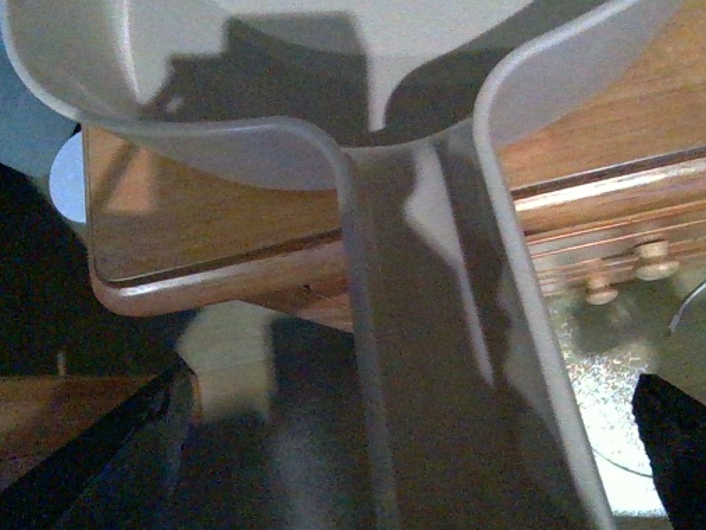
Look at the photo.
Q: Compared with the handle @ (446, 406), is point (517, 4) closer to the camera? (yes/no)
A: no
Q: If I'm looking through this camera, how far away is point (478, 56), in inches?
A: approximately 7.0 in
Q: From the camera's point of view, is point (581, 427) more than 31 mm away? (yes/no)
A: yes
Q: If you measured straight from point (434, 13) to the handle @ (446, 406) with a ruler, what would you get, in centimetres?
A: approximately 14.3 cm
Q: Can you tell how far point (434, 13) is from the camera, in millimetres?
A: approximately 185 mm
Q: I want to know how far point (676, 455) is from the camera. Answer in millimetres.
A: approximately 89 mm
